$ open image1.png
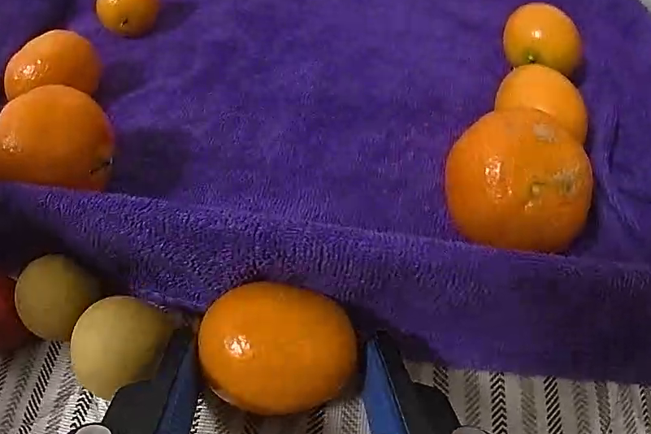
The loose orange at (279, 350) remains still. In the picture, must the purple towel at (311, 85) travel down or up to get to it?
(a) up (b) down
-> b
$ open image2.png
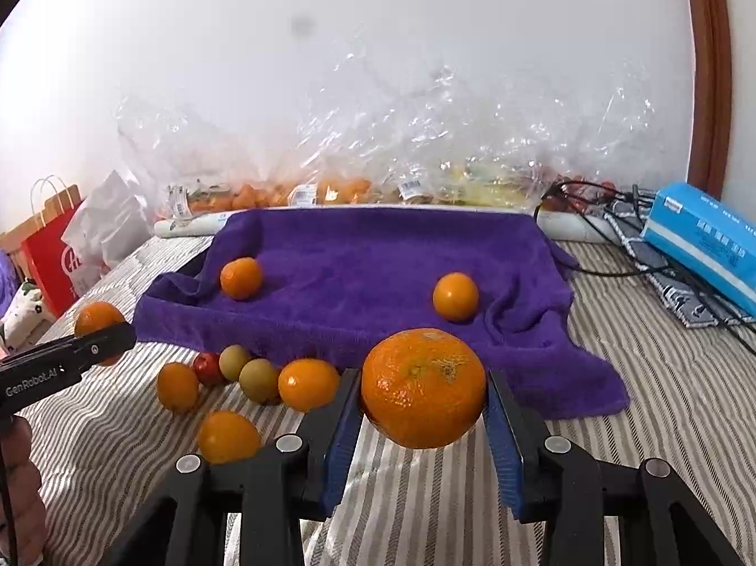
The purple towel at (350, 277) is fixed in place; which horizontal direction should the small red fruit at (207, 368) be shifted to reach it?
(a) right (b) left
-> a
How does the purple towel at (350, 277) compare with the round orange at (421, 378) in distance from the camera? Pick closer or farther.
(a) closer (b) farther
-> b
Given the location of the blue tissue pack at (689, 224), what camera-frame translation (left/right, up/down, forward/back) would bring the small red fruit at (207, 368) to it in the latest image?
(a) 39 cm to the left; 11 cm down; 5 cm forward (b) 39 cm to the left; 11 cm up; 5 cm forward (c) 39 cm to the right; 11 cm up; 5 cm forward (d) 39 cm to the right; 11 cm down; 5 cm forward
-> c
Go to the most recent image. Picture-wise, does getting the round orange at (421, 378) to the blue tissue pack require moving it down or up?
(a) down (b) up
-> b
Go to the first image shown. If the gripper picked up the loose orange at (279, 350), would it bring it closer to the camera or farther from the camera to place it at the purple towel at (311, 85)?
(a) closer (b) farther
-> b
